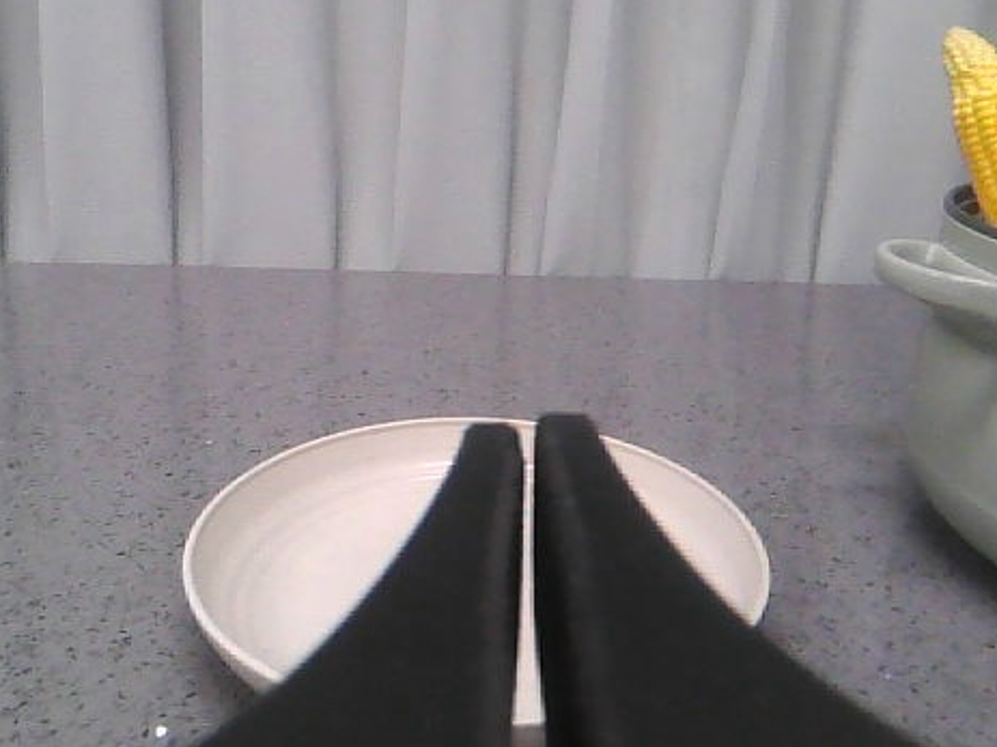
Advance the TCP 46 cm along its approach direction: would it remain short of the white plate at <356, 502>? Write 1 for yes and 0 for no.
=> 0
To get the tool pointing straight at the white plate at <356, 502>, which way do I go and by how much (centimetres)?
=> Left 6.3 cm; down 18.7 cm
